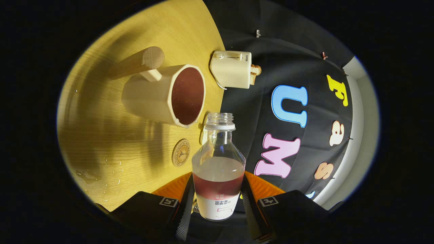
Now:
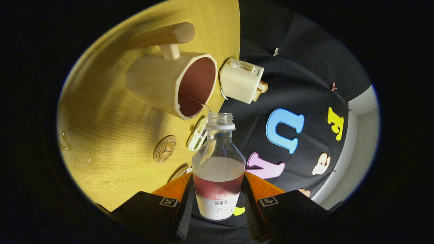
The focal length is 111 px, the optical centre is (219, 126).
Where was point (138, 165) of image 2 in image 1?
[162, 174]
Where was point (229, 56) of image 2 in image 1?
[213, 49]
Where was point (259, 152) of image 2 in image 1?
[272, 132]
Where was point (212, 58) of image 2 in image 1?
[193, 66]
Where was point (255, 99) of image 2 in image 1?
[252, 83]
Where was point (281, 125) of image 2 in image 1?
[286, 101]
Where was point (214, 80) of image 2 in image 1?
[203, 84]
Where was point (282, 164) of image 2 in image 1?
[298, 140]
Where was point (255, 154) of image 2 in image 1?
[268, 134]
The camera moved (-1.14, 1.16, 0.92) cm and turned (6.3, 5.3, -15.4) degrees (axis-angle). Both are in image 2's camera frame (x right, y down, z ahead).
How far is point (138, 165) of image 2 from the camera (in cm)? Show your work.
In image 1: (162, 174)
Lens distortion: too large to triangulate
Depth by eye: about 17.4 cm
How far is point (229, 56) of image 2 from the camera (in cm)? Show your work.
In image 1: (213, 49)
Lens distortion: too large to triangulate
Depth by eye: about 41.7 cm
